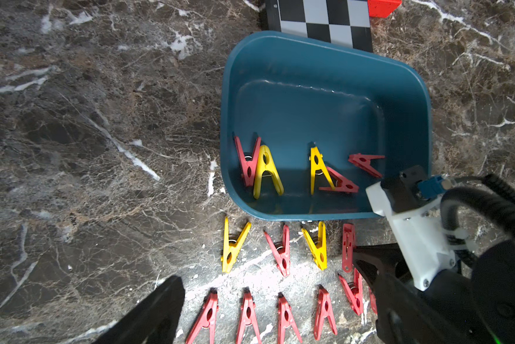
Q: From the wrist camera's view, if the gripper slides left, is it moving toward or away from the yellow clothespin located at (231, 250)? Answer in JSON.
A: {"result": "toward"}
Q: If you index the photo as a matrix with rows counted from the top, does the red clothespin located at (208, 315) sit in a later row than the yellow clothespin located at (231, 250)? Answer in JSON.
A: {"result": "yes"}
